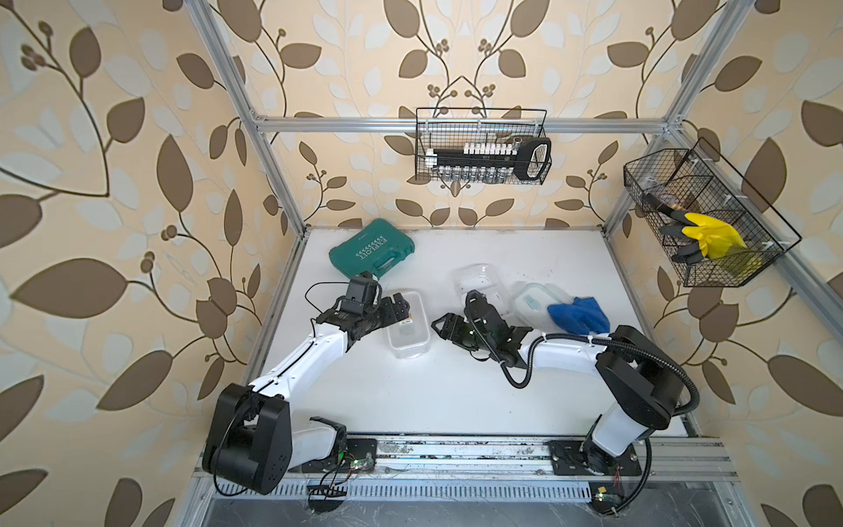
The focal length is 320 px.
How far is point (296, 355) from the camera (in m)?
0.52
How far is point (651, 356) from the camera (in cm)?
44.2
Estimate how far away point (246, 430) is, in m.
0.46
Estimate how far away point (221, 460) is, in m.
0.42
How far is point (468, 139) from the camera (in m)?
0.95
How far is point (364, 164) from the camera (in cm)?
105.2
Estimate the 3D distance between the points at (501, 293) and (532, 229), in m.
0.36
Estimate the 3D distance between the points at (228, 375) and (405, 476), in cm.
51.6
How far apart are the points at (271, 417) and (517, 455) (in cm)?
58.9
